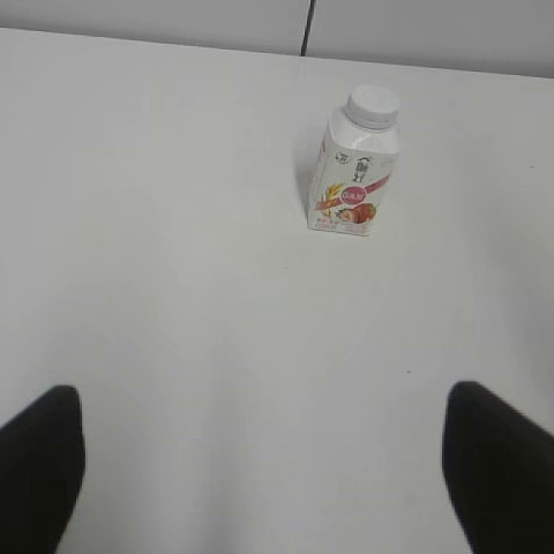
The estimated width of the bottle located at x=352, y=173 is 6cm.
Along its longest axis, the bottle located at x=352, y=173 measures 12cm.
